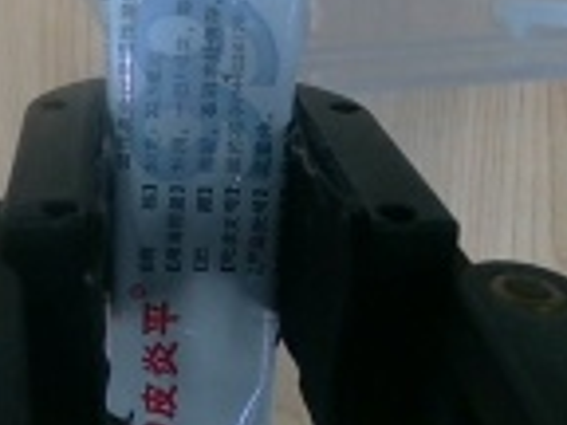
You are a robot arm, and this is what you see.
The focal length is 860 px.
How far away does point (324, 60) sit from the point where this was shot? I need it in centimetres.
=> 26.8 cm, roughly.
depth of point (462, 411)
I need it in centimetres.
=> Roughly 7.8 cm from the viewpoint.
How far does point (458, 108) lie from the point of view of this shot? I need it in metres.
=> That's 0.290 m.
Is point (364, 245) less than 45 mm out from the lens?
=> No.
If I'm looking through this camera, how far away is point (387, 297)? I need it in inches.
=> The depth is 3.2 in.
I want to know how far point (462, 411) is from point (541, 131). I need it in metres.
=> My estimate is 0.240 m.
